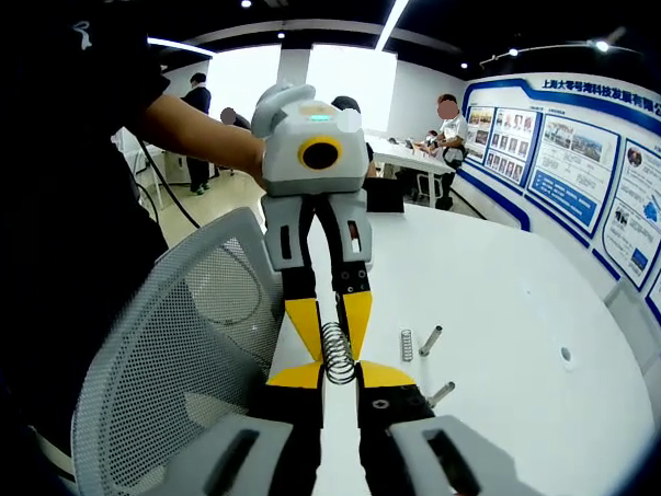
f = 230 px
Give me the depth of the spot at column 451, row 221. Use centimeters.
75.8 centimeters
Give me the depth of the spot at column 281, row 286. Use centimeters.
40.0 centimeters
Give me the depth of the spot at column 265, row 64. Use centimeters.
352.4 centimeters
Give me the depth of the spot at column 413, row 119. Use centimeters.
390.5 centimeters
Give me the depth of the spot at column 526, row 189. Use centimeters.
203.9 centimeters
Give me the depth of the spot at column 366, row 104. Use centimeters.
387.0 centimeters
